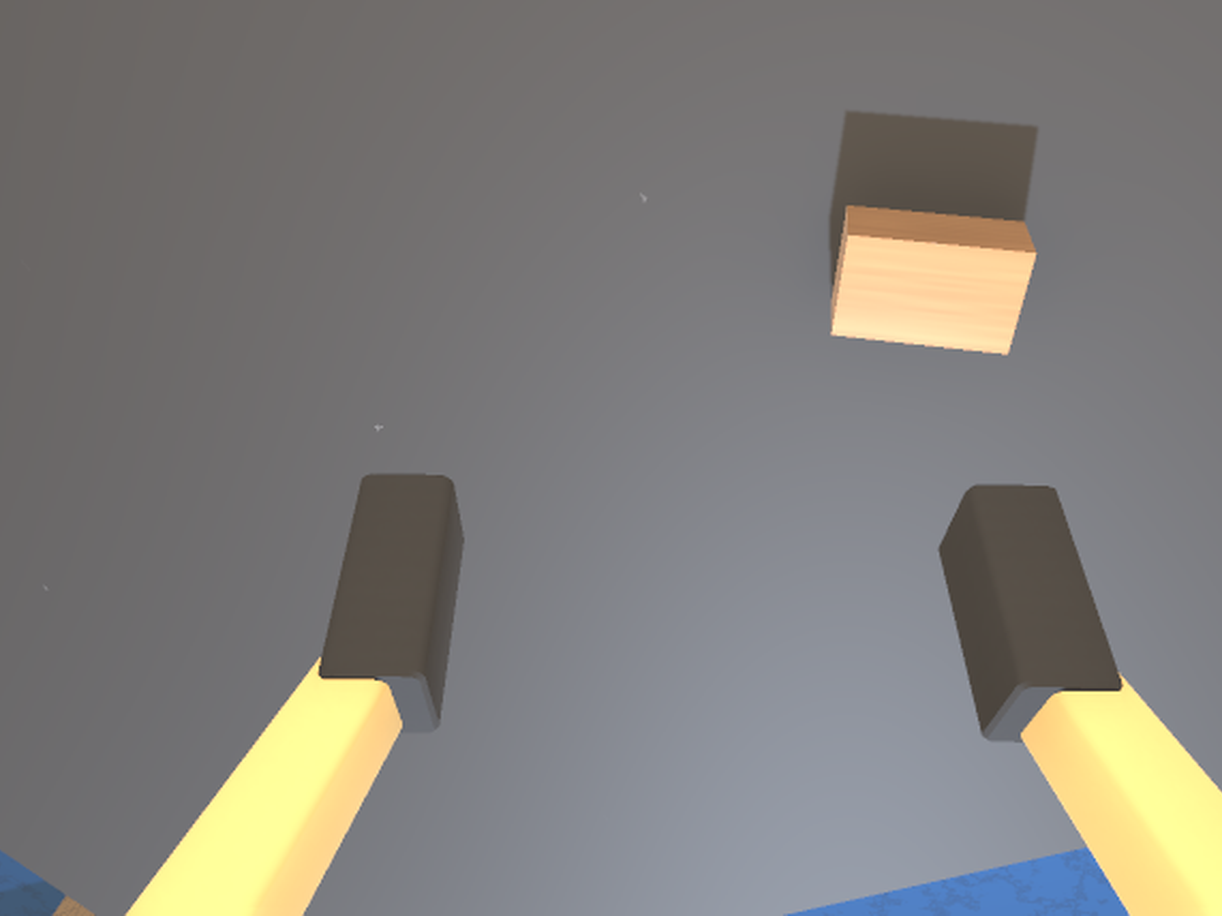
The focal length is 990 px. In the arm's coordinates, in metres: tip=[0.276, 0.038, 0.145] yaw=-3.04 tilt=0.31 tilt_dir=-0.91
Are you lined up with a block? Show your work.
Block: pixel (932, 279)
Going straight down, the gripper lands at: (776, 84)
Error right in the picture ≈ 0.049 m
Error up in the picture ≈ -0.044 m
Picture right, in the arm's axes = (cos(yaw), sin(yaw)) = (cos(-3.04), sin(-3.04)) = (-0.995, -0.101)
Picture up, in the arm's axes = (-sin(yaw), cos(yaw)) = (0.101, -0.995)
Move = error right · picture right + error up · picture up = 0.049 · (-0.995, -0.101) + (-0.044) · (0.101, -0.995) = (-0.053, 0.039) m
Goal = tip + move = (0.276, 0.038) + (-0.053, 0.039) = (0.223, 0.077) m
Distance to move = √((-0.053)² + 0.039²) = 0.066 m
Lined up (within 0.02 m)? 0.066 ≥ 0.02, so no
